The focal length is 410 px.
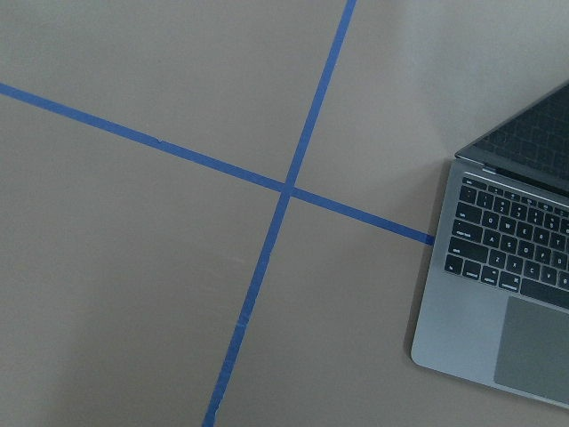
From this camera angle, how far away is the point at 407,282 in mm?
410

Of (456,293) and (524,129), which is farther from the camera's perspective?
(456,293)

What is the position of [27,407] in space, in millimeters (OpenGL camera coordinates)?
(-221, -165, -352)

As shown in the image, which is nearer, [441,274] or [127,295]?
[127,295]

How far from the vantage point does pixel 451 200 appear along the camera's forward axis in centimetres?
42.4

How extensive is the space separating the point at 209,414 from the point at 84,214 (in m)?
0.216

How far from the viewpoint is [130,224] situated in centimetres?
38.9

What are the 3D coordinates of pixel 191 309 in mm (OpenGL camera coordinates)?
(-86, -87, -382)

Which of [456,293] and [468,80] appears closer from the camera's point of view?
[456,293]

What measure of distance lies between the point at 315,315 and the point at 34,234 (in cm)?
27.1

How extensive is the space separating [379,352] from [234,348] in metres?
0.138

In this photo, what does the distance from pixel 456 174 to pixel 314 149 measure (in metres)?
0.151

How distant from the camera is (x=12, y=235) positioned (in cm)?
37.5

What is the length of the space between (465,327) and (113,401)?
333mm

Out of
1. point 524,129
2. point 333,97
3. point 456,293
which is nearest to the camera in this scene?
point 524,129

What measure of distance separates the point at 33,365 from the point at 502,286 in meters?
0.445

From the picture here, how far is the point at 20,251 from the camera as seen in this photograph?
374 millimetres

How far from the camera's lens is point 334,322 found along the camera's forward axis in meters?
0.395

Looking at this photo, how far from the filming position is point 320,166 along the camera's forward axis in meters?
0.422

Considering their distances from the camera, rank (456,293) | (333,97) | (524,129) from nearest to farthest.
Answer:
(524,129) < (456,293) < (333,97)

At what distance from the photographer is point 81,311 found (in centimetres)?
37.1

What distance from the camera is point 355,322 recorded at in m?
0.397

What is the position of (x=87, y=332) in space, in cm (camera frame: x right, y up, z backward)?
(-17.6, -10.5, -36.8)
